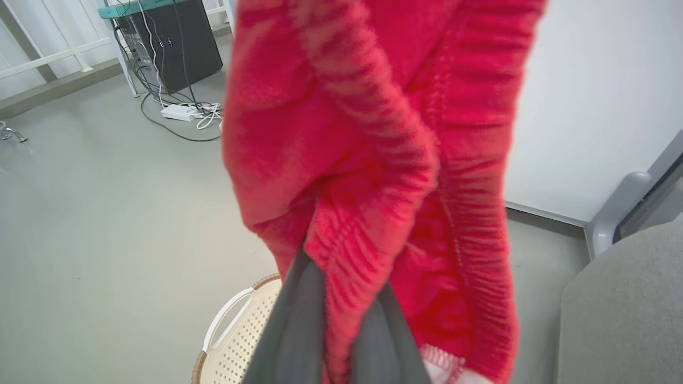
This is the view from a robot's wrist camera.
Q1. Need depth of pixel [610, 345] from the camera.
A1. approx. 27.2 cm

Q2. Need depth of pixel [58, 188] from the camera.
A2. approx. 97.5 cm

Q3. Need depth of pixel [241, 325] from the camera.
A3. approx. 44.8 cm

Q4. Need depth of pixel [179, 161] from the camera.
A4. approx. 104.7 cm

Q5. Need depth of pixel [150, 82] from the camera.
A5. approx. 155.2 cm

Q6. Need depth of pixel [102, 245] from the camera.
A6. approx. 75.3 cm

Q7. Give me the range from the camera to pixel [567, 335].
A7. approx. 36.2 cm

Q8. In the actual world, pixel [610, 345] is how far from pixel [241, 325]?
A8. approx. 51.2 cm

